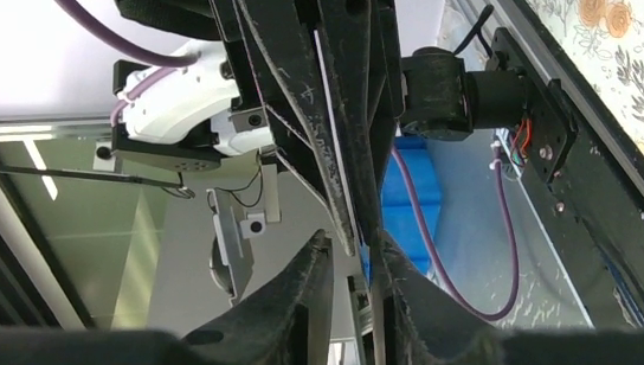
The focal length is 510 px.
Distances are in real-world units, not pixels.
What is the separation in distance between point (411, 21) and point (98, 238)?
400.1 centimetres

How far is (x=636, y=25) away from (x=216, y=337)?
1.346 ft

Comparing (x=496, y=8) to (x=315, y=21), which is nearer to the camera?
(x=315, y=21)

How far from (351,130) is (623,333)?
140 millimetres

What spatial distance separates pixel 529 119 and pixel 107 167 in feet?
2.242

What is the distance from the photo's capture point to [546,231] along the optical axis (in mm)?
516

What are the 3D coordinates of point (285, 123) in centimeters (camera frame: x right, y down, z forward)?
(-1.4, -2.4, 20.6)

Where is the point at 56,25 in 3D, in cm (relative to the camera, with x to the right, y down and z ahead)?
(-38.9, -23.1, 76.8)

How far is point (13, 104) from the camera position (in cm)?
86.7

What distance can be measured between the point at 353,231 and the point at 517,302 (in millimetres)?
499

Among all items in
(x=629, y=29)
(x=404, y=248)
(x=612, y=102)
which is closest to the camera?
(x=629, y=29)

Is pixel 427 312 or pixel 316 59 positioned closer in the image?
pixel 427 312

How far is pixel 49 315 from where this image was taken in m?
3.744

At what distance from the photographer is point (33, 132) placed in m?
0.886

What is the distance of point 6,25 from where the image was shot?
76.1cm

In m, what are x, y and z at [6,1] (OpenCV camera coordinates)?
(-0.441, -0.254, 0.735)

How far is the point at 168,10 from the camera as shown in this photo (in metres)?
0.275

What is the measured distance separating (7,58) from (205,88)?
1.872 ft

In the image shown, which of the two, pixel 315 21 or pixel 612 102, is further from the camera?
pixel 612 102

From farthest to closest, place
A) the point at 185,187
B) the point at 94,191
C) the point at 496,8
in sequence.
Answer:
the point at 94,191 > the point at 185,187 > the point at 496,8

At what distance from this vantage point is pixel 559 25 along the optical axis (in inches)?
18.62

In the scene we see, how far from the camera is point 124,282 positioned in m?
4.685

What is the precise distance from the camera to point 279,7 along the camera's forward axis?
17.4 centimetres
